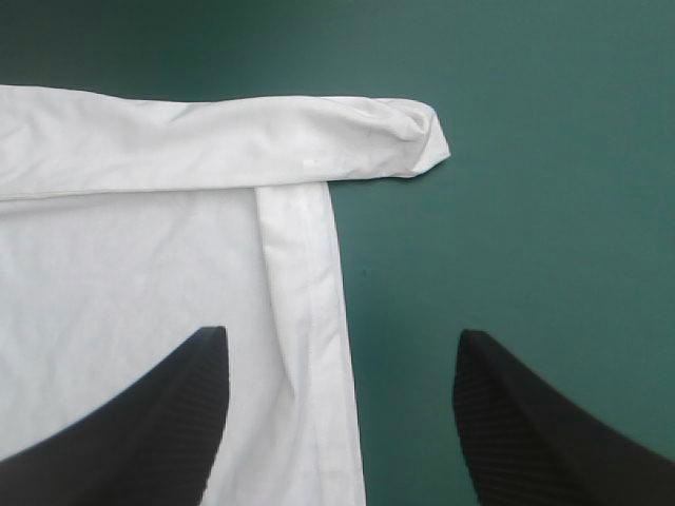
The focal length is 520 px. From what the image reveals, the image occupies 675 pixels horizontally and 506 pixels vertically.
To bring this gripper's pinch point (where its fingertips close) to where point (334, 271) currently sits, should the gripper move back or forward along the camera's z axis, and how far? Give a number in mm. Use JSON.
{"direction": "forward", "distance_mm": 234}

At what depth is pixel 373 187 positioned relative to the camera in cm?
36.6

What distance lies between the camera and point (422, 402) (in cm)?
34.1

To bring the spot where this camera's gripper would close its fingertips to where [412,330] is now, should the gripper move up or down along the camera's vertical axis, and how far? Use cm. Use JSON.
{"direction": "down", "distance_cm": 3.6}

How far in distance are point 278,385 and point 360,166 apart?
0.522 feet

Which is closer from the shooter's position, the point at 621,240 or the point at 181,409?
the point at 181,409

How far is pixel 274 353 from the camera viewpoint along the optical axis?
0.35 metres

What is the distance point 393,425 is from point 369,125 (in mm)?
202

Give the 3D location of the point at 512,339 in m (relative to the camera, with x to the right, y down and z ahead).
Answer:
(0.116, 0.073, 0.345)

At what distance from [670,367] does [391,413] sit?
181mm

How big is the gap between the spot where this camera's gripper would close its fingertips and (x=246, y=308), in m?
0.24

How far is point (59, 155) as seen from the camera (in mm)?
378

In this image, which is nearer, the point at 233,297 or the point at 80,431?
the point at 80,431

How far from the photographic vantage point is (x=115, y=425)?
7.8 cm

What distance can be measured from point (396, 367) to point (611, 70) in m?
0.26

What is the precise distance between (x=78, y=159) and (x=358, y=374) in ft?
0.82

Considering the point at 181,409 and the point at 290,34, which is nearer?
the point at 181,409

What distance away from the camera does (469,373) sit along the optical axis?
0.11m

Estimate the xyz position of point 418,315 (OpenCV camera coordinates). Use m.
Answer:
(0.055, 0.059, 0.350)

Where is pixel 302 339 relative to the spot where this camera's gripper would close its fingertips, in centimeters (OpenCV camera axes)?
(-2.4, 4.2, 22.7)

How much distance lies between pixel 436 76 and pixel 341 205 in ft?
0.38

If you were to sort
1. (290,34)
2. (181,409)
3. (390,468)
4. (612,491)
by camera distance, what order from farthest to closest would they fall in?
1. (290,34)
2. (390,468)
3. (181,409)
4. (612,491)

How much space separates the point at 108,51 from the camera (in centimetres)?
39.2

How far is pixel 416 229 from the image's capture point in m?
0.36

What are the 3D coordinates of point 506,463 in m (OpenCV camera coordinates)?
(0.030, 0.041, 0.091)

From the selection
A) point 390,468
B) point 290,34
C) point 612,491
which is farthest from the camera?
point 290,34

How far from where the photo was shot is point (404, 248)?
358mm
